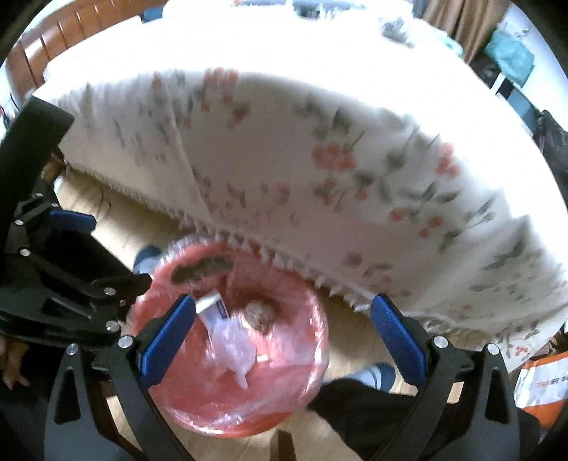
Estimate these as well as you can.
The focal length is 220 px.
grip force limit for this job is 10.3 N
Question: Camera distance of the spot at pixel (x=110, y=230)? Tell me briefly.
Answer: Looks like 640 millimetres.

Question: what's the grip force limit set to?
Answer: 10.3 N

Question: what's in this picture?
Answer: A black gripper with blue pads is over a reddish lined trash bin on the floor, next to a bed with a white floral cover.

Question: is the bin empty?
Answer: No, there are a few pieces of trash in it.

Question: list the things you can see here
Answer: A bed with a floral cover, a reddish bin with a plastic liner and some trash in it, slippers, and black gripper parts with blue pads.

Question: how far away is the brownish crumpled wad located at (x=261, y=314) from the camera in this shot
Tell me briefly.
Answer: 477 millimetres.

